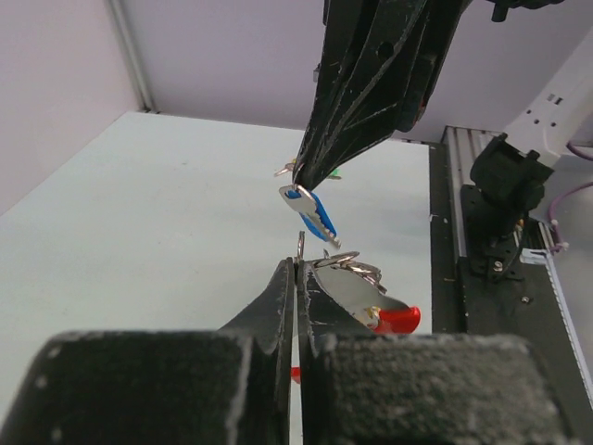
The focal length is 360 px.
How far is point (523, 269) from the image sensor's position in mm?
505

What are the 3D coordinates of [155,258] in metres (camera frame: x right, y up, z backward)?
(-0.214, -0.049, -0.535)

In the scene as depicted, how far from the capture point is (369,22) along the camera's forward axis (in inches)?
7.35

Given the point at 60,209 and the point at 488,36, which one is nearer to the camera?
the point at 60,209

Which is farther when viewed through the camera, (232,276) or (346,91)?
(232,276)

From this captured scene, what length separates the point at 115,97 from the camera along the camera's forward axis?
83.0cm

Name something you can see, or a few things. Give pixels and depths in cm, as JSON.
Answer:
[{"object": "blue-headed key", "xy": [312, 209], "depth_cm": 21.8}]

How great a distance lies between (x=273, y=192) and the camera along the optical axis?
645mm

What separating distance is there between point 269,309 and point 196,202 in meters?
0.563

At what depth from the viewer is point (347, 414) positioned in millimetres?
31

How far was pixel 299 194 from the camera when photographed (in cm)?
21.1

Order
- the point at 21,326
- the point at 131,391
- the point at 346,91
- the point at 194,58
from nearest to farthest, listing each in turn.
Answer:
the point at 131,391
the point at 346,91
the point at 21,326
the point at 194,58

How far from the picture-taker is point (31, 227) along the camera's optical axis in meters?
0.583

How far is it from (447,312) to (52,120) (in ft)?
2.491

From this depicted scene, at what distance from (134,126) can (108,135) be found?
6.0 centimetres

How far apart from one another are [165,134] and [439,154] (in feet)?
1.920

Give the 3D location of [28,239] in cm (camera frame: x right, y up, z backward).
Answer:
(-42.7, -2.2, -56.4)

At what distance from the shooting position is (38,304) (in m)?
0.478
